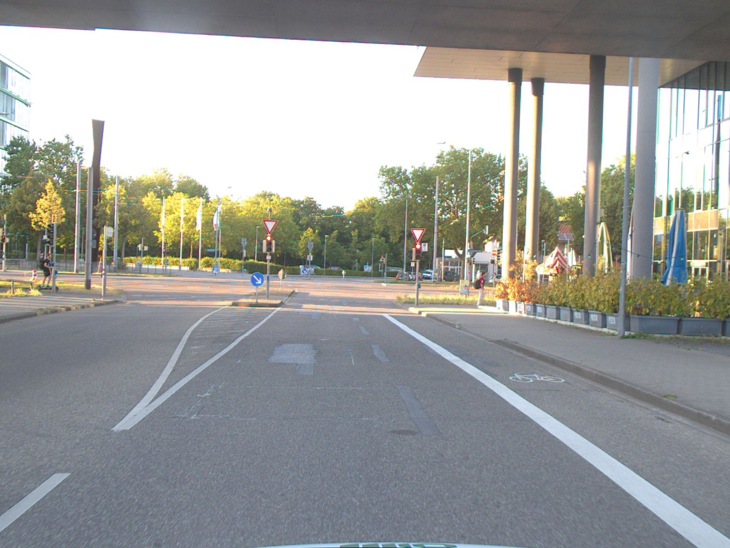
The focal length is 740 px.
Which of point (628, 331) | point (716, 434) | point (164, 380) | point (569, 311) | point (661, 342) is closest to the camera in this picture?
point (716, 434)

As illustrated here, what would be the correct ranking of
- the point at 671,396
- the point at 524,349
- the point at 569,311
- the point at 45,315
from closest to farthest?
the point at 671,396 < the point at 524,349 < the point at 569,311 < the point at 45,315

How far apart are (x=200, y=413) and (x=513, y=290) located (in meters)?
22.7

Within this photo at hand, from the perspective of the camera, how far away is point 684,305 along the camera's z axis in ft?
59.0

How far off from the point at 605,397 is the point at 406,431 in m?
3.29

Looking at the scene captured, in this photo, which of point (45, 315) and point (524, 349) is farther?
point (45, 315)

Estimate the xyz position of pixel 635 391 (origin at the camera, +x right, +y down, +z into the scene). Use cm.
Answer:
(349, 144, 953)

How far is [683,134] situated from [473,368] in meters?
26.7

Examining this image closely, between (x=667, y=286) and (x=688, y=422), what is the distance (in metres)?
11.1

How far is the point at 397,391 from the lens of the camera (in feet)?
31.1

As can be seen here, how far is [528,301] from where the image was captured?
94.1 feet

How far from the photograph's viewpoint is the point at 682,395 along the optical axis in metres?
8.73

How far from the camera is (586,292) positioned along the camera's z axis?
21.2 meters

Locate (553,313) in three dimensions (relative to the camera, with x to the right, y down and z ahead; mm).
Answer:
(6227, 1245, 24444)

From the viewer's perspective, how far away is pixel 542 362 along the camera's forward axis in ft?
42.8

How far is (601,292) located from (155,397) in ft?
45.7

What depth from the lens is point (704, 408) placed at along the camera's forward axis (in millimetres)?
7868

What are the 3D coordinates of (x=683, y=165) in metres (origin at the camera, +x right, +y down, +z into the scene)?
(14.71, -4.76, 34.12)

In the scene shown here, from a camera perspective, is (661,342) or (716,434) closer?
(716,434)

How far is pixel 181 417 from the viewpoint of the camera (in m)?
7.64

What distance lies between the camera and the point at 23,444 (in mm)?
6377

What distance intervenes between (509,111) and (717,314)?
17939 millimetres

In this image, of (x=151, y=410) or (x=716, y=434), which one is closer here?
(x=716, y=434)
